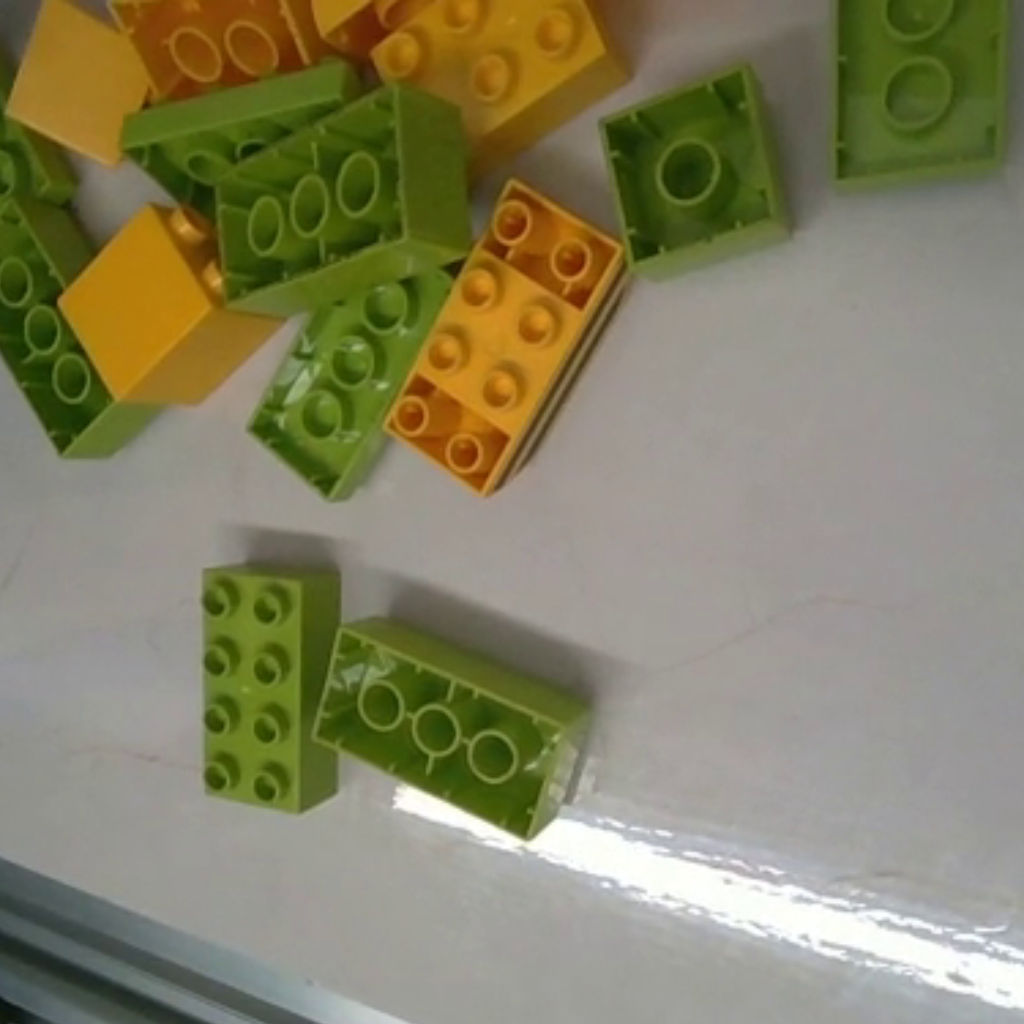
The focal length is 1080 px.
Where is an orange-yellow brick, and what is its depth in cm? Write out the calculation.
Location: (544, 279)
Opposite edges: (441, 462), (574, 218)
Size in pixels = √((574 - 441)² + (462 - 218)²) = 278 px
Actual size ≈ 6.1 cm
Distance = focal length × actual size / size in pixels = 1080 × 6.1 / 278 = 23.7 cm
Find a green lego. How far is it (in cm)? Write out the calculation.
Location: (476, 735)
Opposite edges: (330, 663), (571, 780)
Size in pixels = √((571 - 330)² + (780 - 663)²) = 268 px
Actual size ≈ 6.7 cm
Distance = focal length × actual size / size in pixels = 1080 × 6.7 / 268 = 27.0 cm
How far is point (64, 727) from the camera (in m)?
0.340
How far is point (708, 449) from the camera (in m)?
0.245
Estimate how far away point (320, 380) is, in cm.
27.4
